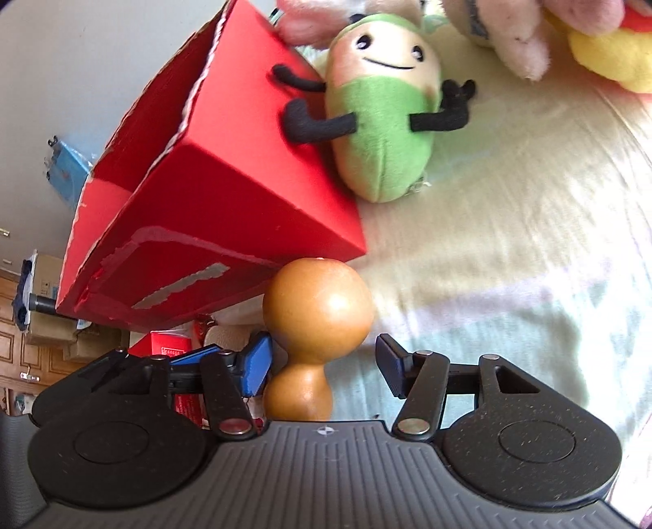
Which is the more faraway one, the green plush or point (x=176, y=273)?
point (x=176, y=273)
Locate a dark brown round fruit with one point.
I don't see the dark brown round fruit anywhere in the frame.
